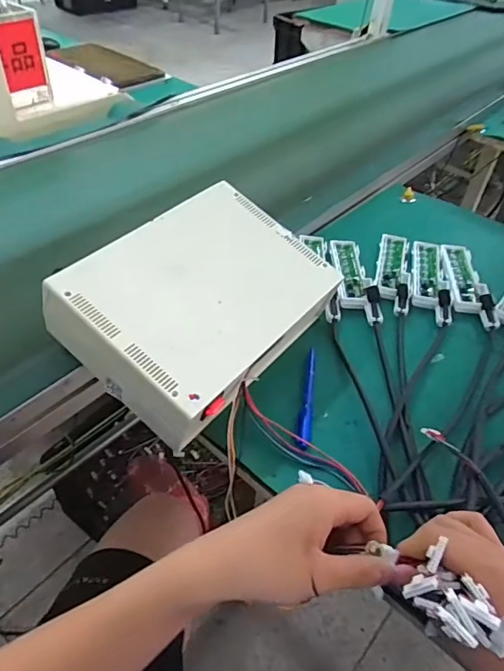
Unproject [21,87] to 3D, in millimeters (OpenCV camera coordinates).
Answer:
(-416, -449, 895)

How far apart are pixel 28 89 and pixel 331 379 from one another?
0.797 m

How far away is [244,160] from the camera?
839mm

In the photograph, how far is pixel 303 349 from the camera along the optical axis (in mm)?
567

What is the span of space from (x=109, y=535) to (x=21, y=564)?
0.566 meters

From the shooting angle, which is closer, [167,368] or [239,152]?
[167,368]

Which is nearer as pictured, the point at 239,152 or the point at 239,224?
the point at 239,224

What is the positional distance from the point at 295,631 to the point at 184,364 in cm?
83.3

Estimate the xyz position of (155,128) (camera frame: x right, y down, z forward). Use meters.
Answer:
(-0.174, -0.374, 0.893)

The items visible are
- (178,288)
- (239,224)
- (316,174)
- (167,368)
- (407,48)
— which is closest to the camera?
(167,368)

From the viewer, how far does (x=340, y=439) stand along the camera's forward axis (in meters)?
0.488

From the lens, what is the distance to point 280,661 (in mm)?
947

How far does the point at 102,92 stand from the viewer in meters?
1.001

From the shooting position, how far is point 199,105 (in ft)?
3.114

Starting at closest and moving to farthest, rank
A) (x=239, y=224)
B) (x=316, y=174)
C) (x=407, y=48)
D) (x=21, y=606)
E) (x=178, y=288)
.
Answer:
(x=178, y=288) → (x=239, y=224) → (x=316, y=174) → (x=21, y=606) → (x=407, y=48)

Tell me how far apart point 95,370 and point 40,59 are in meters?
0.711

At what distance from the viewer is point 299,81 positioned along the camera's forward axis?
1080mm

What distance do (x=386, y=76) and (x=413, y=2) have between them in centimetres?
61.7

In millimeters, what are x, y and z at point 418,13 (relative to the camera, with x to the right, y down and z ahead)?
(489, -945, 1452)

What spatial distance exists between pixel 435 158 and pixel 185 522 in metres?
0.768

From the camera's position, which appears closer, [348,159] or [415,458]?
[415,458]

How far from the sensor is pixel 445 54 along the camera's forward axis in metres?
1.199

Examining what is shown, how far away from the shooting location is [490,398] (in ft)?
1.678
